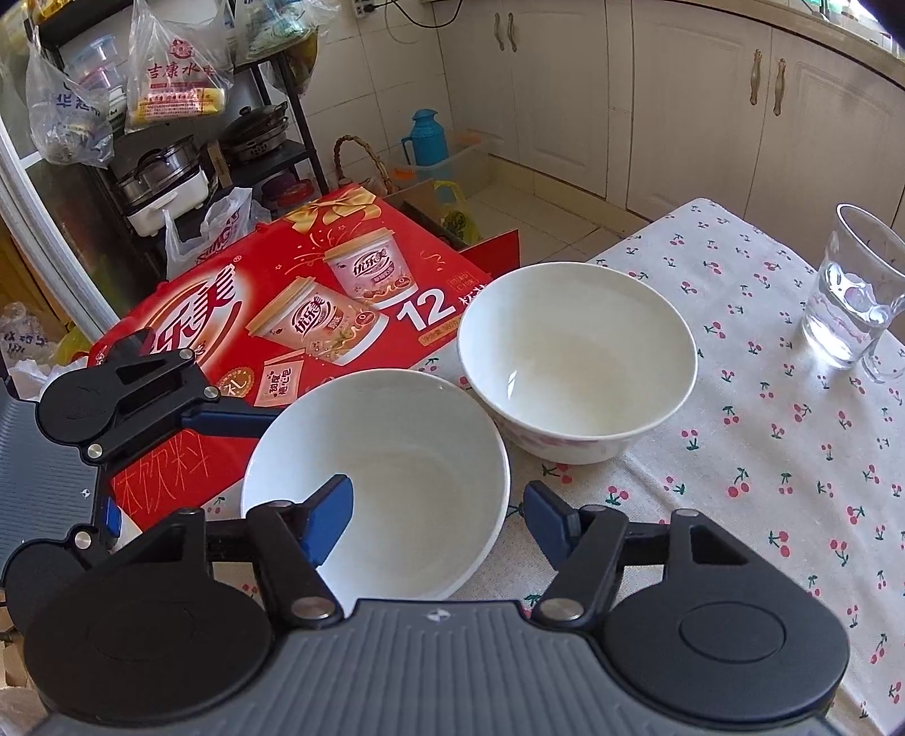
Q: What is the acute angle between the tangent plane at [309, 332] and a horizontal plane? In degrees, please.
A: 2°
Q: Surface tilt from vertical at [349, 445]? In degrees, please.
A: 45°
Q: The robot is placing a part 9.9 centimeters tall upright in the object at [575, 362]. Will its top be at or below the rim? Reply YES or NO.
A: NO
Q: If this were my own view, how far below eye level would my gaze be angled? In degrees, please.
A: 50°
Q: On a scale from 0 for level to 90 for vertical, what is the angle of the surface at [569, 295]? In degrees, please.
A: 54°
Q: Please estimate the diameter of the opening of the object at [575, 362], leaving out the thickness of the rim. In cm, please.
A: 10.2 centimeters
